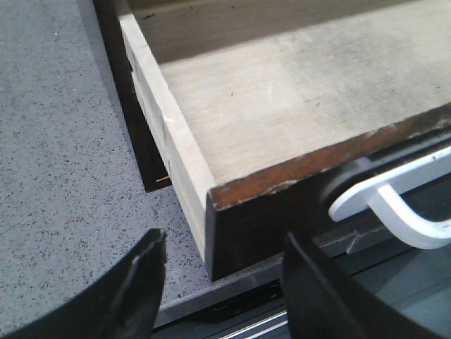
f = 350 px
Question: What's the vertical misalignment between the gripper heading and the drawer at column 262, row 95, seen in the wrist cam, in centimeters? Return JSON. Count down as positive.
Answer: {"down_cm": -2.4}

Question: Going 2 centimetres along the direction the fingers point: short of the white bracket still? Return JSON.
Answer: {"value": true}

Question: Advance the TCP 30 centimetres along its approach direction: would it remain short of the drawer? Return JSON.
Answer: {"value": false}

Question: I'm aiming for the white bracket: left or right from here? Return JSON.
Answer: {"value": "right"}

